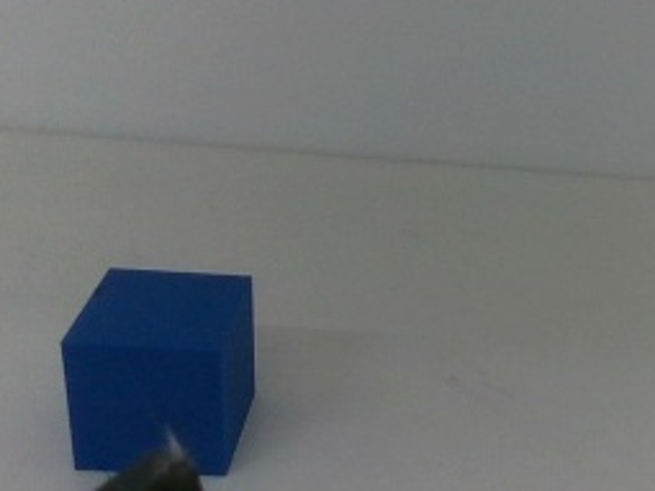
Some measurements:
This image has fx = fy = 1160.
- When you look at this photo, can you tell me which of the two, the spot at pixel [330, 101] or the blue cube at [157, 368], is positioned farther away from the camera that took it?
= spot at pixel [330, 101]
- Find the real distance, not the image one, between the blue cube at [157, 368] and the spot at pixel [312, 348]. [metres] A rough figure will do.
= 0.11
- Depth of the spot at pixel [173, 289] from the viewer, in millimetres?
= 417
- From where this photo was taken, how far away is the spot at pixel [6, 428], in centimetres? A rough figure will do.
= 43
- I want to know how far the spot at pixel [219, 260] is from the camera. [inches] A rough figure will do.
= 22
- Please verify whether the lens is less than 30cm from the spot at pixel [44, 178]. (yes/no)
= No
